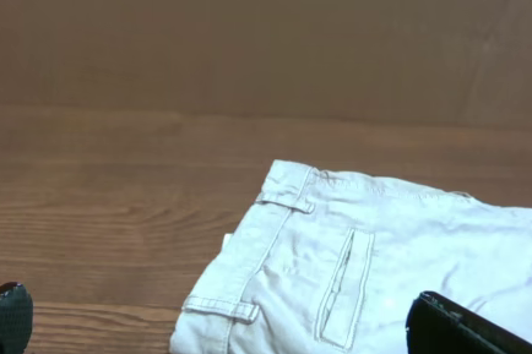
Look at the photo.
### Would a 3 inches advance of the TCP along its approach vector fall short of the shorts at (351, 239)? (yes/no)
Yes.

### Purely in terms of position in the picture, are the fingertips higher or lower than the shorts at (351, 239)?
Lower.

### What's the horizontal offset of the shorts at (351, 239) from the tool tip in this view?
11 centimetres to the right.

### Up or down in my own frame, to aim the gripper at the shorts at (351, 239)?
Down.

